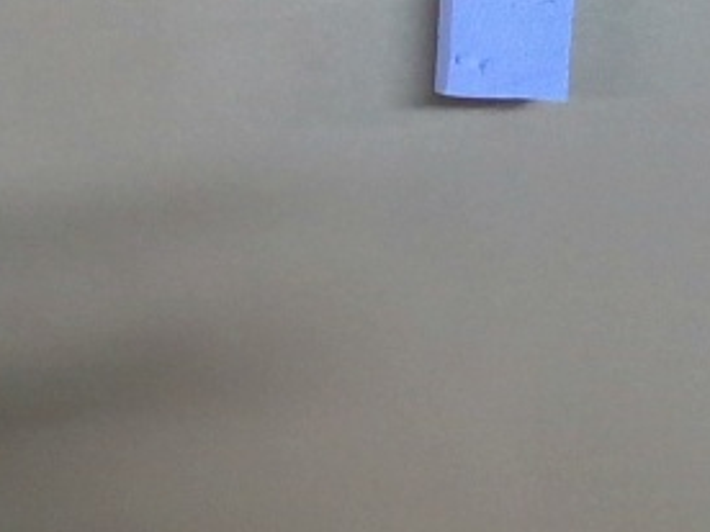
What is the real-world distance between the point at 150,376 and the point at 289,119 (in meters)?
0.171

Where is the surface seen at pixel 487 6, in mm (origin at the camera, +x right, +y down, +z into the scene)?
(65, -129, 492)

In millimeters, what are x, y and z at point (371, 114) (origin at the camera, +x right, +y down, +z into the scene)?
(9, -86, 560)

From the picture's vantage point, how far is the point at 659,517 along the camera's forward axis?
0.611 m

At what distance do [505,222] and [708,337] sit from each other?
0.447 ft

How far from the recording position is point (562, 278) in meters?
0.582

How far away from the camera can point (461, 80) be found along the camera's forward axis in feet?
1.636

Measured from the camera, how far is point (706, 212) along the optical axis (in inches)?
22.70

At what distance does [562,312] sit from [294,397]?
0.533 ft

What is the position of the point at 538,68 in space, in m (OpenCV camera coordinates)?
(0.091, -0.099, 0.498)

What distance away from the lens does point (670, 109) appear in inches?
22.24

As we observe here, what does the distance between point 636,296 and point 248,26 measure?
27.0 centimetres

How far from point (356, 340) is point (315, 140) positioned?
0.390ft

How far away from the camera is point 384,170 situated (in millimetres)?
566

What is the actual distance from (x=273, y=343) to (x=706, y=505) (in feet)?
0.895

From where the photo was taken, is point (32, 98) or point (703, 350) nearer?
point (32, 98)

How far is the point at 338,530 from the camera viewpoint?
0.606m

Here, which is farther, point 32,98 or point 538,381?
point 538,381

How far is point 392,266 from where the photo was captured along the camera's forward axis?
0.577 metres

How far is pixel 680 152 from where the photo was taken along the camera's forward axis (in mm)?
570
